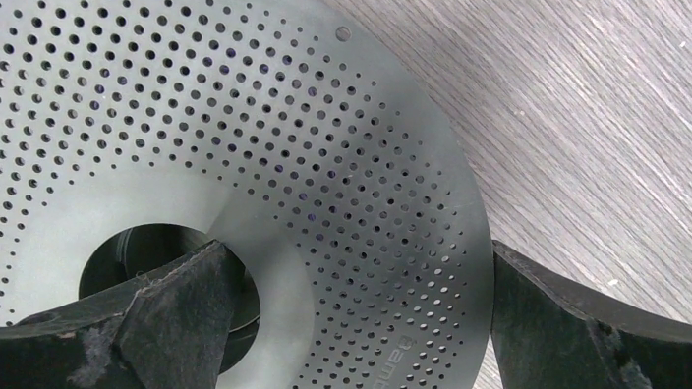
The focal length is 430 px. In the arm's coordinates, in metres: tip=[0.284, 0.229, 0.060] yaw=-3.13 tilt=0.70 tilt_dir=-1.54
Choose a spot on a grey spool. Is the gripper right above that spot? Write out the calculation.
Grey spool: at (173, 97)
Where the gripper would land: (359, 244)
Offset right in the image ≈ -0.047 m
Offset up in the image ≈ 0.049 m
Image right, in the arm's axes = (cos(yaw), sin(yaw)) = (cos(-3.13), sin(-3.13)) = (-1.000, -0.012)
Image up, in the arm's axes = (-sin(yaw), cos(yaw)) = (0.012, -1.000)
Move = offset right · image right + offset up · image up = -0.047 · (-1.000, -0.012) + 0.049 · (0.012, -1.000) = (0.048, -0.048) m
New position = tip + move = (0.284, 0.229) + (0.048, -0.048) = (0.332, 0.181) m
Distance to move = √(0.048² + (-0.048)²) = 0.068 m
Lined up (within 0.02 m)? 0.068 ≥ 0.02, so no
